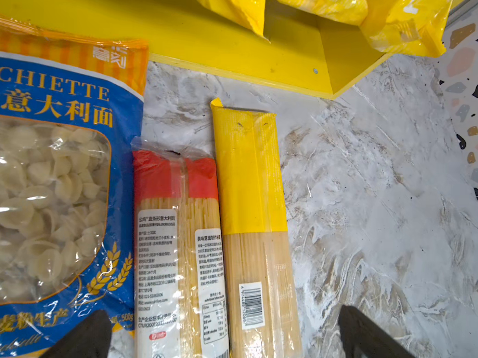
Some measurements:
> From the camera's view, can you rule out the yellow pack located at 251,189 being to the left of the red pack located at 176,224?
Yes
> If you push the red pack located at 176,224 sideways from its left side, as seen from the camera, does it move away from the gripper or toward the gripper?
Toward the gripper
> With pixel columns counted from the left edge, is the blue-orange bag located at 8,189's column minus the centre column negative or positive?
Negative
